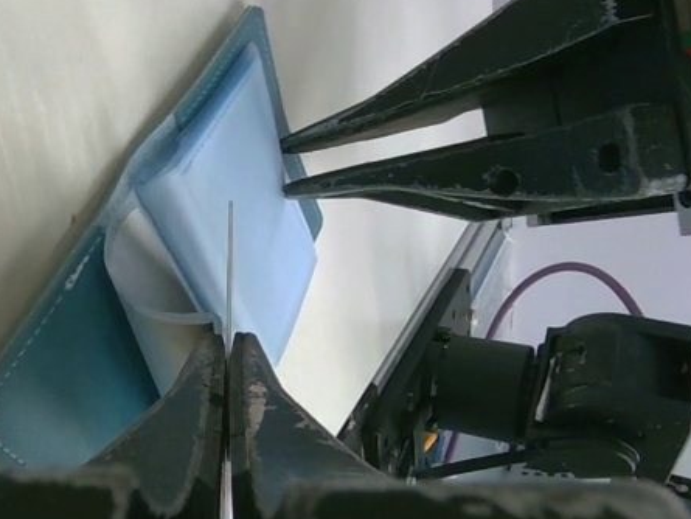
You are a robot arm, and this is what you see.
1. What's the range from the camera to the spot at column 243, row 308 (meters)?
I'd estimate 0.217m.
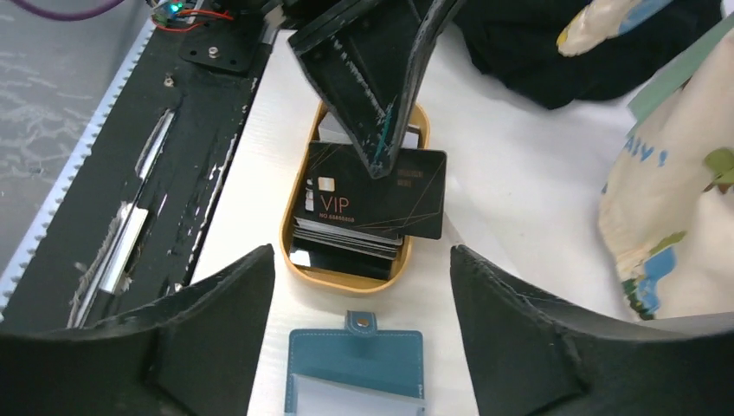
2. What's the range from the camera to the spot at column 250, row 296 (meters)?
I'd estimate 0.117m.
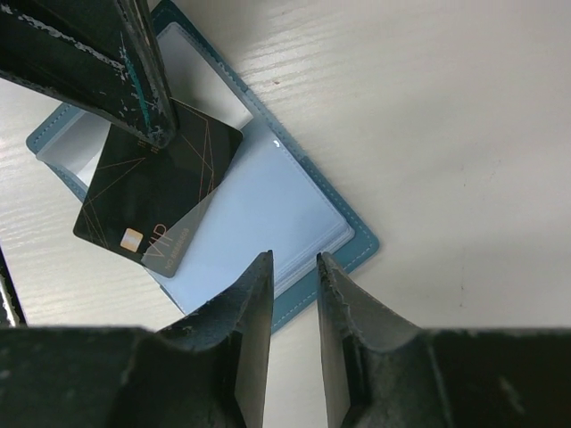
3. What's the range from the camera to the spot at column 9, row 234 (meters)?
I'd estimate 0.216m.
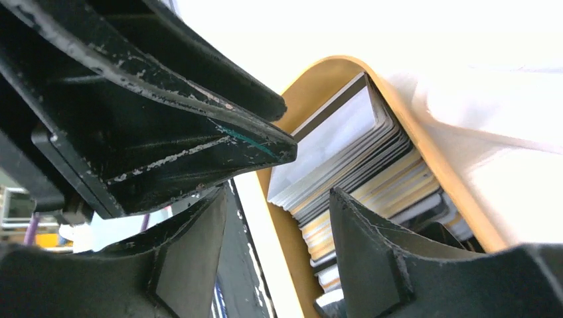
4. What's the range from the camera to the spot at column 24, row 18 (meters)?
I'd estimate 0.062m.
